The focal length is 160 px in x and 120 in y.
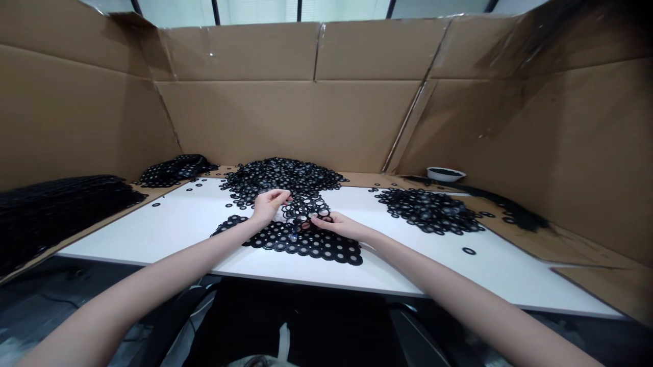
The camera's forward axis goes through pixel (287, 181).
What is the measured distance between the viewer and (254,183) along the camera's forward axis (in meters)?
0.52

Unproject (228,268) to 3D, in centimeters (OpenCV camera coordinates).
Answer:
(-9.8, 19.0, 26.3)

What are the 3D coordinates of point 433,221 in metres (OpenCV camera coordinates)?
(0.349, 0.123, 0.381)

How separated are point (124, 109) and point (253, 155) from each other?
464 millimetres

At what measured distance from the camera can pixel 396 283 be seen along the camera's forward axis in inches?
9.60

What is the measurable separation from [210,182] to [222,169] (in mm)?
157

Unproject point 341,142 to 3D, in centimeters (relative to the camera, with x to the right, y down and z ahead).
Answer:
(21.7, -21.1, 64.3)

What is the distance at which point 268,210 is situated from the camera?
33.1 cm

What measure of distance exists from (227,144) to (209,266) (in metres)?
0.65

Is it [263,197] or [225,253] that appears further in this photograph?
[263,197]

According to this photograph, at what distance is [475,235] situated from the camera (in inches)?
13.96

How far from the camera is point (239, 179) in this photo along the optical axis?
0.57 metres

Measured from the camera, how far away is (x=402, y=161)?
0.66m

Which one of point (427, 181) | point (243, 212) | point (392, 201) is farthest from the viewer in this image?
point (427, 181)

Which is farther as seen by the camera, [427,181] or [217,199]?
[427,181]

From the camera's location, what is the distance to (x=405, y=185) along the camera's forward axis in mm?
596

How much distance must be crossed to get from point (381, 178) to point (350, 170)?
5.13 inches

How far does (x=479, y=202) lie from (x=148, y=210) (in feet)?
3.11

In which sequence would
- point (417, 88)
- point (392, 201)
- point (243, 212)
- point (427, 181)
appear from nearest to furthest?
point (243, 212), point (392, 201), point (417, 88), point (427, 181)

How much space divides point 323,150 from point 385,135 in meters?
0.25

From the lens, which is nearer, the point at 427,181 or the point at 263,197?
the point at 263,197

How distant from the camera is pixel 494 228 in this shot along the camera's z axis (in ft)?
1.23

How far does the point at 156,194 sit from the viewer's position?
0.50 m
